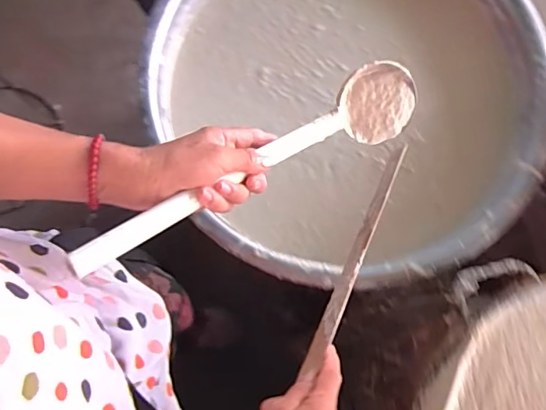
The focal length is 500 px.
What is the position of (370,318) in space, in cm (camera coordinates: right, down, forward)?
(18.6, 21.6, 95.3)

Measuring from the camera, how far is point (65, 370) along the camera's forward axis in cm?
33.9

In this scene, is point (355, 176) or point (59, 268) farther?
point (355, 176)

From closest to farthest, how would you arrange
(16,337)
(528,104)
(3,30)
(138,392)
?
(16,337)
(138,392)
(528,104)
(3,30)

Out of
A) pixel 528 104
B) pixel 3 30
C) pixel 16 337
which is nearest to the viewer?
pixel 16 337

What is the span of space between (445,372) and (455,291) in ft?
0.48

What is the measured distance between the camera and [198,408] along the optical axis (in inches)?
45.95

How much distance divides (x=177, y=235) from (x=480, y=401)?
36.08 inches

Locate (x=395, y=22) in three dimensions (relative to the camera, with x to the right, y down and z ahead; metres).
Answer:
(0.192, -0.285, 0.783)

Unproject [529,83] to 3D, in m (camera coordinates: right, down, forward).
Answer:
(0.371, -0.175, 0.723)

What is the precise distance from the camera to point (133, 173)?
0.41m

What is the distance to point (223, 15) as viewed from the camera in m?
0.80

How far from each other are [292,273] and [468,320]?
0.23m

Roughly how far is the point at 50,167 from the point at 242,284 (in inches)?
36.72

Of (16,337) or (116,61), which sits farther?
(116,61)

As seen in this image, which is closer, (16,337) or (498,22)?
(16,337)

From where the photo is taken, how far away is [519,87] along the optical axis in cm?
72.4

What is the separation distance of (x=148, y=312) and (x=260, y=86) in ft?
1.32

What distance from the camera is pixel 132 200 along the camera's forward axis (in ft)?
1.38

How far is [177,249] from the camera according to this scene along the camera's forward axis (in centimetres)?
128.0

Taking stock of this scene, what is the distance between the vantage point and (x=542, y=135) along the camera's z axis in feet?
2.34

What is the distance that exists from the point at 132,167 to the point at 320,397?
248 mm

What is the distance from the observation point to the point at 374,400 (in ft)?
2.47
